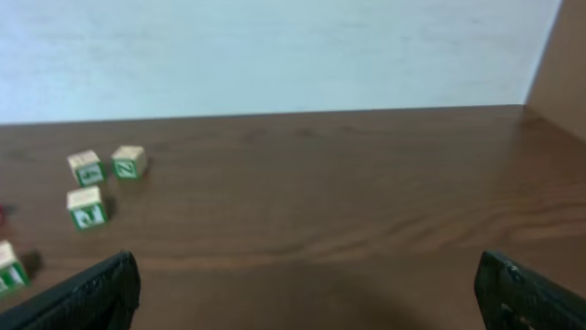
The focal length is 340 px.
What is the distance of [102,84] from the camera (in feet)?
1.868

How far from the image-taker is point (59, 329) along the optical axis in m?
0.068

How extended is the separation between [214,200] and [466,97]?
1.822ft

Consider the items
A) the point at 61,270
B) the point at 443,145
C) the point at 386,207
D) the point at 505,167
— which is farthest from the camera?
the point at 443,145

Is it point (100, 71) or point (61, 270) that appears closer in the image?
point (61, 270)

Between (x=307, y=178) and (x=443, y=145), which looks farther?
(x=443, y=145)

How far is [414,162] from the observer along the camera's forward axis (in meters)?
0.484

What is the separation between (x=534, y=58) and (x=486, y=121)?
191 millimetres

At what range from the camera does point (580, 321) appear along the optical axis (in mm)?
61

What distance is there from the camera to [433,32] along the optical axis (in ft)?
1.992

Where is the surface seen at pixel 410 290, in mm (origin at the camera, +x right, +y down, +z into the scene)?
(104, 112, 302)

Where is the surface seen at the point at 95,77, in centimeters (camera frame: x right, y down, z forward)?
(-32.6, -14.5, 56.2)

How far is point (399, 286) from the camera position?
0.305 metres

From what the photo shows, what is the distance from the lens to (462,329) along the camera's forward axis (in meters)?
0.270

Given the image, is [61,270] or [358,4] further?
[358,4]

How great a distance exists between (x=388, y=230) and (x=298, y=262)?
10.6 centimetres

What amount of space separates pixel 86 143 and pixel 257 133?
258 mm

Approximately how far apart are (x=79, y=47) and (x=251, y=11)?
278mm

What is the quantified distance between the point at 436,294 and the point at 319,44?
17.51 inches

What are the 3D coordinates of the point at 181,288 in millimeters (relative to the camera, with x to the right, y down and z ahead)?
(-97, 108, 302)

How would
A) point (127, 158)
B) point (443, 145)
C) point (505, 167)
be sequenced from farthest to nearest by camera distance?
1. point (443, 145)
2. point (505, 167)
3. point (127, 158)

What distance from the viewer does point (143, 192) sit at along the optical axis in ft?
1.364

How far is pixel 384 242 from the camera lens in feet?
1.152
